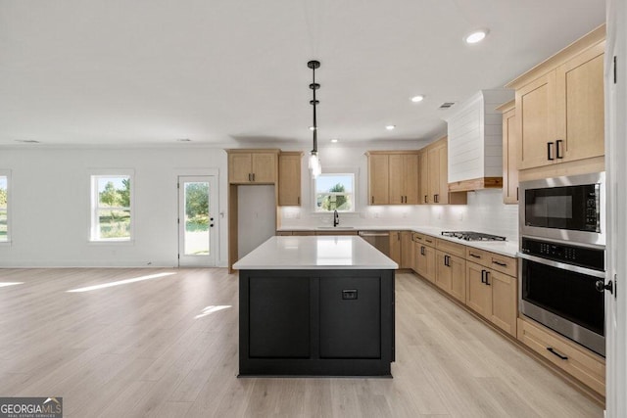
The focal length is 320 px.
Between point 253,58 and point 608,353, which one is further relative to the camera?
point 253,58

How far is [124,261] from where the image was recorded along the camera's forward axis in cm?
679

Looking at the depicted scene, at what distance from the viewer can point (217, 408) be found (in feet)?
6.58

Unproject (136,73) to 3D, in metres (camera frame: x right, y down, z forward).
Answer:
(-1.78, -1.36, 3.19)

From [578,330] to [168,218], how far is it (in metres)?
6.74

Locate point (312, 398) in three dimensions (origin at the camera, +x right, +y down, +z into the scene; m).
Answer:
(-0.01, 1.27, 2.11)

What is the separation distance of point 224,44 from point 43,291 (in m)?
4.89

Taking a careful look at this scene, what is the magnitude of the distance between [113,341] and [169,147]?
4.65 meters

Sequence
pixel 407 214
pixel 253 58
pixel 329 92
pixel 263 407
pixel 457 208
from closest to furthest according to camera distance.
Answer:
1. pixel 263 407
2. pixel 253 58
3. pixel 329 92
4. pixel 457 208
5. pixel 407 214

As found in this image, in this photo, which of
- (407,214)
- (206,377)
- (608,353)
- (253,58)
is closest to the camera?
(608,353)

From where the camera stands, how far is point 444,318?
360cm

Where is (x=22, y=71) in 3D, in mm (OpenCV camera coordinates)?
(-2890, -1360, 3133)

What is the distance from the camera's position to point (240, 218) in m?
6.57

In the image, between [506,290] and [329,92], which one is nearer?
[506,290]

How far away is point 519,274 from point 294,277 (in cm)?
197

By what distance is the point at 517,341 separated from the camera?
9.34ft

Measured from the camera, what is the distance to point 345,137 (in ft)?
20.0

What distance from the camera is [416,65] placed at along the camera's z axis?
9.94 feet

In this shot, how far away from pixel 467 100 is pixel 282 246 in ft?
9.61

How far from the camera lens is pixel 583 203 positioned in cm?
210

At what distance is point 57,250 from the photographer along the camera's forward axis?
6828 mm

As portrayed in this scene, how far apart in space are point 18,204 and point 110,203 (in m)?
1.90

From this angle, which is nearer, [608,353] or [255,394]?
[608,353]
